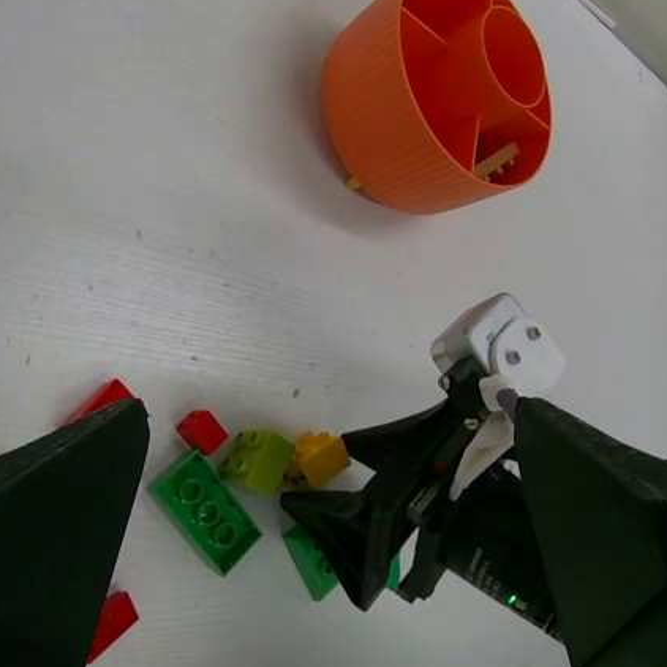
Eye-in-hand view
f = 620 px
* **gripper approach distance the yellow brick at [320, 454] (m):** 0.09
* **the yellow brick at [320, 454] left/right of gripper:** left
